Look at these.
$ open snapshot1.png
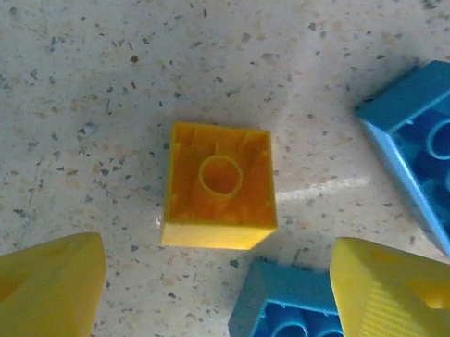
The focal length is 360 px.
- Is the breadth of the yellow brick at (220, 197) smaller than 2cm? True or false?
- false
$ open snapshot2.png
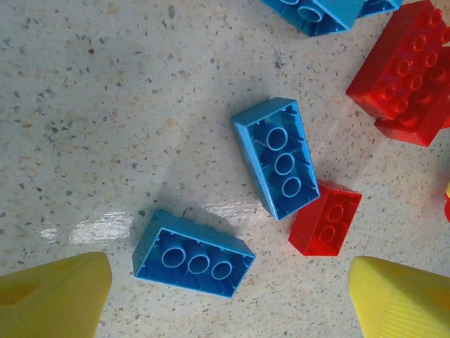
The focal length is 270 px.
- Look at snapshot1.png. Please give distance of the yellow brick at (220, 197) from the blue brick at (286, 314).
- Roughly 5.4cm in a straight line.
